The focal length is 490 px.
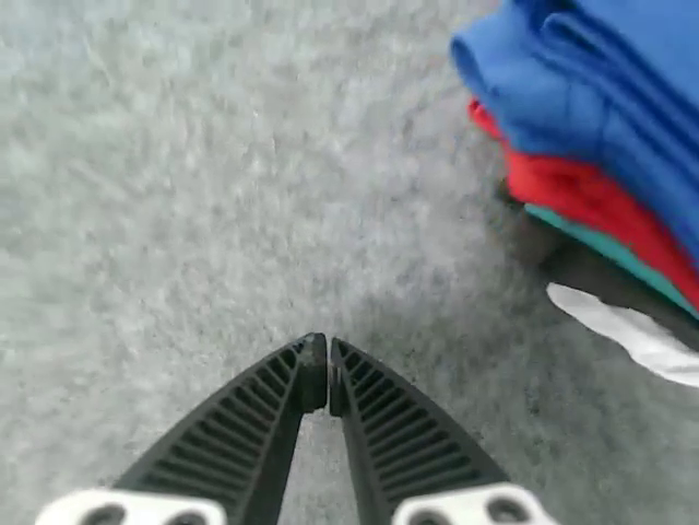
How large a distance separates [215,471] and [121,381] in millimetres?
88

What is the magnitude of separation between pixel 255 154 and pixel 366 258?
2.17 inches

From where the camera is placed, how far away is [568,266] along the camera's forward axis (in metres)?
0.157

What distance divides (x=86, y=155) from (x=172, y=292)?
6.1cm

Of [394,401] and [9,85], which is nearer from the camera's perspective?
[394,401]

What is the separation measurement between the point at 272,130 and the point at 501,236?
90 mm

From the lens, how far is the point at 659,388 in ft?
0.507

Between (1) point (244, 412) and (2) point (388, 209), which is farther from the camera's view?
(2) point (388, 209)

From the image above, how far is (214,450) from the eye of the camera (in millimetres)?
89

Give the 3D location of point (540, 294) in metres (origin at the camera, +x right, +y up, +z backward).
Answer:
(0.059, -0.010, -0.163)

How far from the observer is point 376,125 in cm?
17.9

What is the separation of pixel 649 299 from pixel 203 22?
18.3 centimetres

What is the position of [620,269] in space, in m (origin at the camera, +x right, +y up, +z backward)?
(0.076, -0.002, -0.145)

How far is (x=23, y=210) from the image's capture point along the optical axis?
17.0 cm

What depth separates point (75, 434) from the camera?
0.492 feet

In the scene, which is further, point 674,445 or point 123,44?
point 123,44

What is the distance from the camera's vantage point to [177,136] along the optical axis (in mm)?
178

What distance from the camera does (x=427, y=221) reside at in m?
0.170

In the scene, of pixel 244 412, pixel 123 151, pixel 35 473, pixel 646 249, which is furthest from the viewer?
pixel 123 151

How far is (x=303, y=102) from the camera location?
0.182m

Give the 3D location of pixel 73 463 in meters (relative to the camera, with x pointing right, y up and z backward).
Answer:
(-0.086, -0.060, -0.148)

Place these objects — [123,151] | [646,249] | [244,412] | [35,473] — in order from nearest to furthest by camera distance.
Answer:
[244,412], [646,249], [35,473], [123,151]

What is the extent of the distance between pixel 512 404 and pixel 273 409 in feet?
0.272
